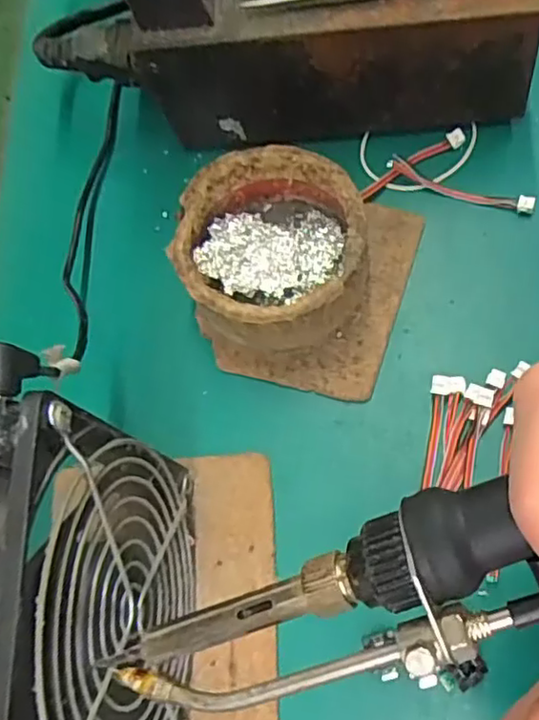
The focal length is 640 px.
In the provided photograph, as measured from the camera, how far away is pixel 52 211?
0.36 meters

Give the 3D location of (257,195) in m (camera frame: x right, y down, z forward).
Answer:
(-0.002, -0.080, 0.327)

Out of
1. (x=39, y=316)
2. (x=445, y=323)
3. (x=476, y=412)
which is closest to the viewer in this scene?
(x=476, y=412)

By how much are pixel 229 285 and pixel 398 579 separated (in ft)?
0.68

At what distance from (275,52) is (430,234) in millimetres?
106

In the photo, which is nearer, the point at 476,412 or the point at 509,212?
the point at 476,412

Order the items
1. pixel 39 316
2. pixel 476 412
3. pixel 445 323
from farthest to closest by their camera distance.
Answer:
pixel 39 316 > pixel 445 323 > pixel 476 412

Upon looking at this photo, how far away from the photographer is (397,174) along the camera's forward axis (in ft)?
1.07

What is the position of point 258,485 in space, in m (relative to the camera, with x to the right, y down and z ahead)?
(-0.002, 0.056, 0.286)

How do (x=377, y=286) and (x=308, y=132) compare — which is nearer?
(x=377, y=286)

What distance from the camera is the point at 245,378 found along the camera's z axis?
307 millimetres

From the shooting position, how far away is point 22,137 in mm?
382

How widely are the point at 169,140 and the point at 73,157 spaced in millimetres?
49

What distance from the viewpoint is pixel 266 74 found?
305mm

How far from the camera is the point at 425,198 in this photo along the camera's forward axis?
1.054ft

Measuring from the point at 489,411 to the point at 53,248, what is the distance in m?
0.23

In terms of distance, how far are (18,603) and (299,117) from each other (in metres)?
0.26

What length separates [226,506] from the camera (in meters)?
0.29

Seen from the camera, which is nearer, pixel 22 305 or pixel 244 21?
pixel 244 21

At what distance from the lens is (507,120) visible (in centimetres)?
32.2

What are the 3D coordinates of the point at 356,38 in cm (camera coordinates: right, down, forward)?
(4.0, -13.7, 28.3)

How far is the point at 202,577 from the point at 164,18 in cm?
23.5

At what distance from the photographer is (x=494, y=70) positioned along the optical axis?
11.52 inches
